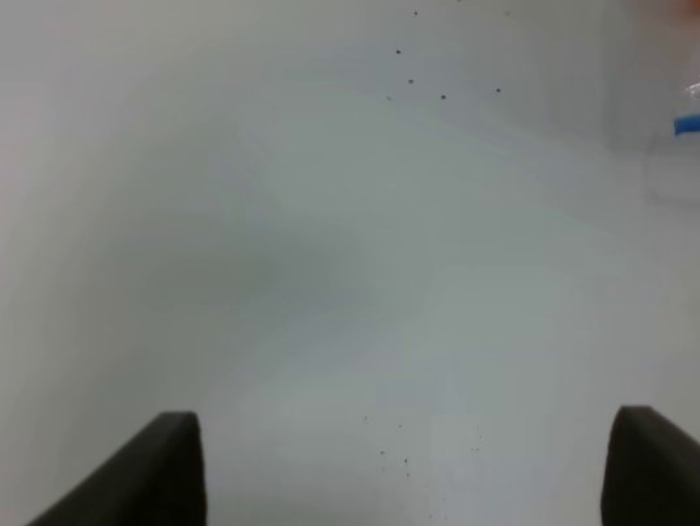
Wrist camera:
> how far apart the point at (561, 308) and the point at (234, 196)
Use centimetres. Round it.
Roughly 18cm.
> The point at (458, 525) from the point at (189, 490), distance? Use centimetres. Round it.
Roughly 25cm.
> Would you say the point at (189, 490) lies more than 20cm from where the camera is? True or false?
False.
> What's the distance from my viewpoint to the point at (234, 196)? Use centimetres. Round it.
Roughly 43cm.
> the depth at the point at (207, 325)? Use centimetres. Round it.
Roughly 39cm.
